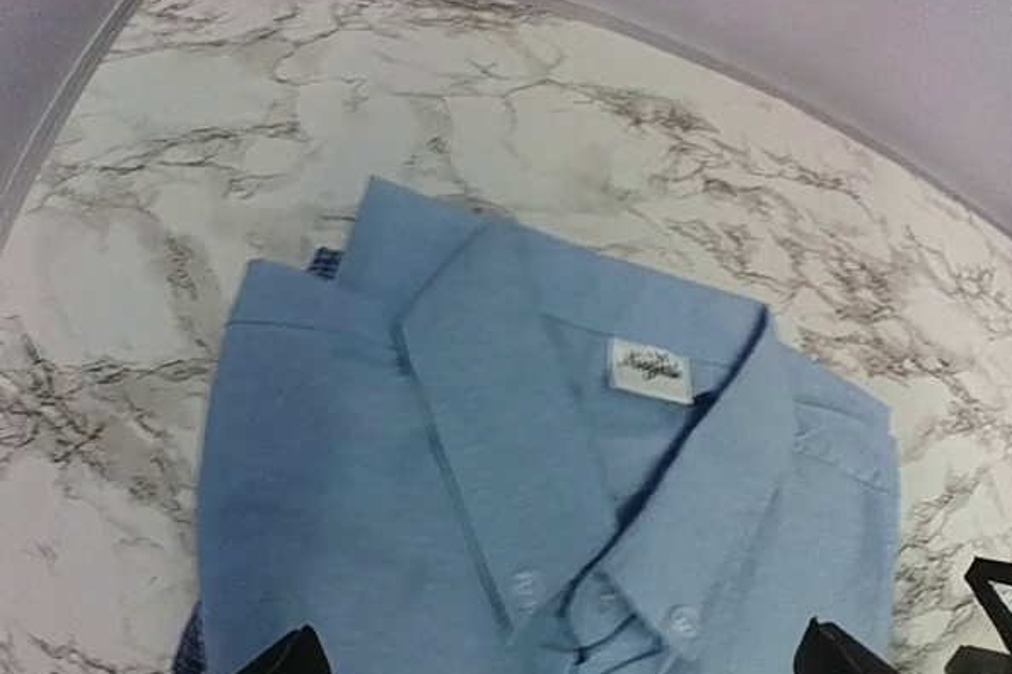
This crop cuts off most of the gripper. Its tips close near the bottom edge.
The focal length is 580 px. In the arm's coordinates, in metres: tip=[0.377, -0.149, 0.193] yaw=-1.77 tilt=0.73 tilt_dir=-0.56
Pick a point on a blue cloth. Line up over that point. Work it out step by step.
Blue cloth: pixel (548, 567)
Spot straight below the gripper: (493, 610)
Offset right in the image ≈ 0.018 m
Offset up in the image ≈ 0.012 m
Image right, in the arm's axes = (cos(yaw), sin(yaw)) = (cos(-1.77), sin(-1.77)) = (-0.198, -0.980)
Image up, in the arm's axes = (-sin(yaw), cos(yaw)) = (0.980, -0.198)
Move = offset right × image right + offset up × image up = 0.018 × (-0.198, -0.980) + 0.012 × (0.980, -0.198) = (0.008, -0.020) m
New position = tip + move = (0.377, -0.149) + (0.008, -0.020) = (0.385, -0.169) m
Length of the move = √(0.008² + (-0.020)²) = 0.022 m
Lined up before moving (within 0.02 m)? 0.022 ≥ 0.02, so no
